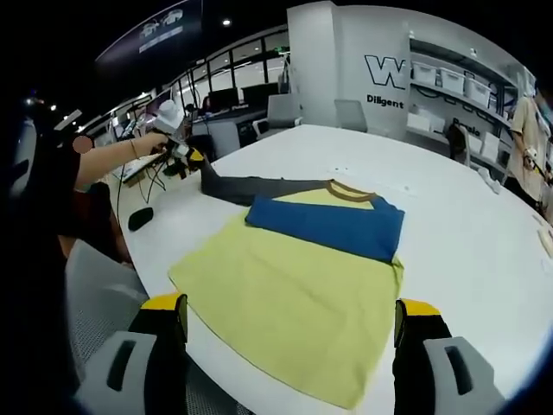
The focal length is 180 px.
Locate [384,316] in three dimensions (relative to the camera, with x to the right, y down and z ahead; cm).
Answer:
(13.7, 14.1, 20.4)

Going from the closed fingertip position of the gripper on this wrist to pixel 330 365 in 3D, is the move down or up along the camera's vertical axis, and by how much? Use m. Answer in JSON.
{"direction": "down", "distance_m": 0.127}

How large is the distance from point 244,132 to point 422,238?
221.7 centimetres

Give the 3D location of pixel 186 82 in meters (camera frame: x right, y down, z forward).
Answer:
(-3.181, -4.222, 3.897)

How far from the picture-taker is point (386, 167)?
560 mm

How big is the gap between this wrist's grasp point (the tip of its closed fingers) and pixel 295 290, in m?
0.138

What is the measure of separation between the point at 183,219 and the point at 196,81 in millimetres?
5667

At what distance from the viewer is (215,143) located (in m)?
2.246

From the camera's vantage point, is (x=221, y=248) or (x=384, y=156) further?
(x=384, y=156)

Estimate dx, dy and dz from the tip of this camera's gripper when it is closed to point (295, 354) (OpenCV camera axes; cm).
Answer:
(-0.2, 11.8, 5.2)

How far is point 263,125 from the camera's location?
2.120 m

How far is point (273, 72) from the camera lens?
9.000 feet

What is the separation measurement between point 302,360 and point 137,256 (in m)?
0.411

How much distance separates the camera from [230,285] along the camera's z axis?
266 millimetres

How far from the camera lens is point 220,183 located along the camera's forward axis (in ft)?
1.709

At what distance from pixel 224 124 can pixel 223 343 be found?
2339 mm

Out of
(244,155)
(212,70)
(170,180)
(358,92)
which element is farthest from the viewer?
(212,70)

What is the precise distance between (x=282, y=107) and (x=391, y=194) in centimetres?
214.5

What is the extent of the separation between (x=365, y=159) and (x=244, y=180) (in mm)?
442

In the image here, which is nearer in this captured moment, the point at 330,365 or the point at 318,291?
the point at 330,365

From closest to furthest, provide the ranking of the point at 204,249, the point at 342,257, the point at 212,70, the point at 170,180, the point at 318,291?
the point at 318,291, the point at 342,257, the point at 204,249, the point at 170,180, the point at 212,70

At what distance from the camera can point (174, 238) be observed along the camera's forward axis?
1.181ft

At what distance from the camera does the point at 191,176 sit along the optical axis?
61.5cm

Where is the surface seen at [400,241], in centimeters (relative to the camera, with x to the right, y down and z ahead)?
(22.2, 4.9, 30.6)

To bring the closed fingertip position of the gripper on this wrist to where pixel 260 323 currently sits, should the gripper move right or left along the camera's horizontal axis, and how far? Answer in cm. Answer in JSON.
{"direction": "left", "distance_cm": 4.8}

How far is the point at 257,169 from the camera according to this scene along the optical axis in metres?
0.589

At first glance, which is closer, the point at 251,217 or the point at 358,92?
the point at 251,217
